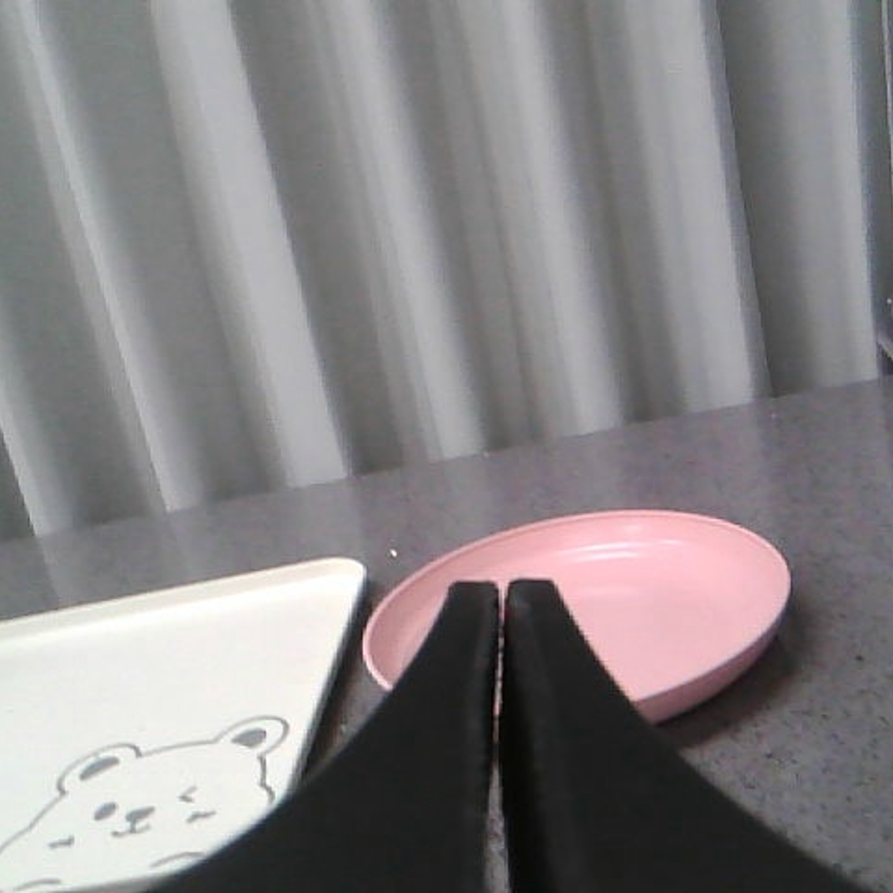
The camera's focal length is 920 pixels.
How far to the left or right of where the gripper is pointing is the round pink plate?
right: 8.6cm
How far must the jaws travel forward to reach the level of the round pink plate?
28.4cm
